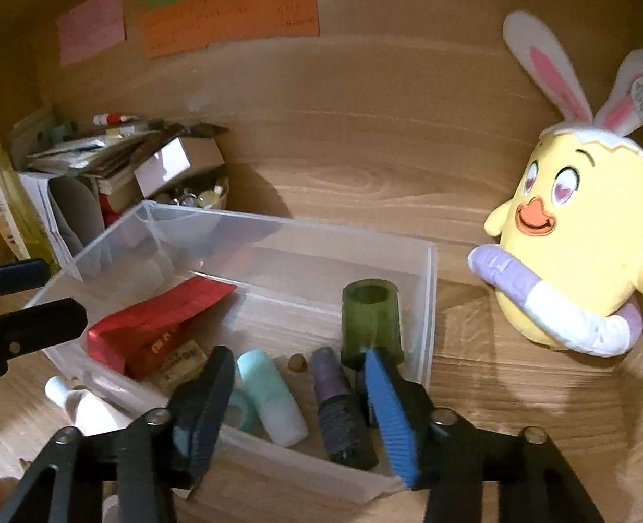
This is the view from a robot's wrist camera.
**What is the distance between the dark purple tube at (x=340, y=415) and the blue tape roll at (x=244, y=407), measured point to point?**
2.4 in or so.

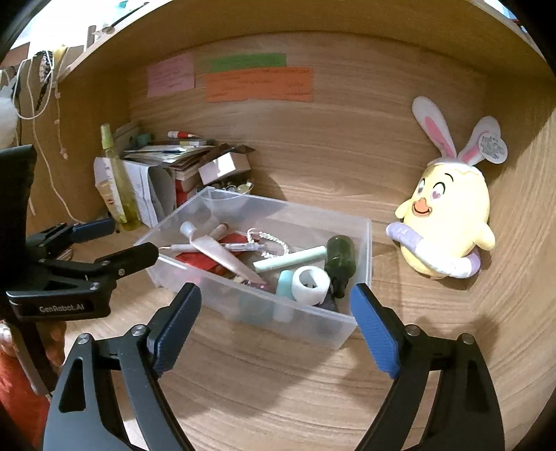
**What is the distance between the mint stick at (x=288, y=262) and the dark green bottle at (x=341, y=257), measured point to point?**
2.9 in or so.

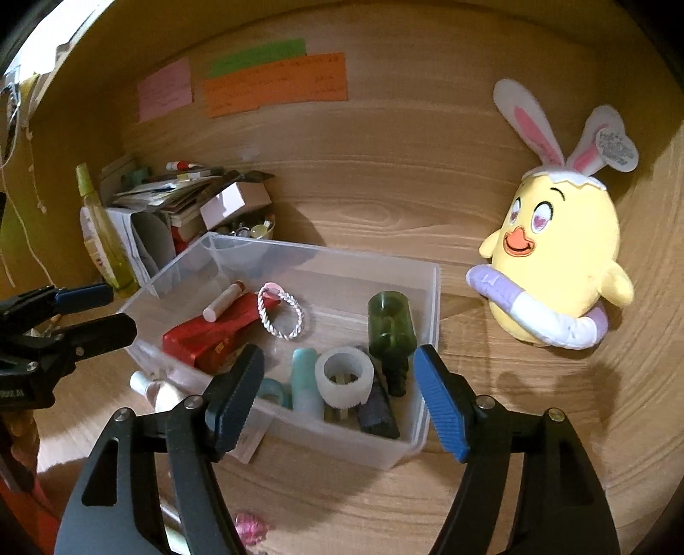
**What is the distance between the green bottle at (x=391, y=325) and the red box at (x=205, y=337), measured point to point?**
6.4 in or so.

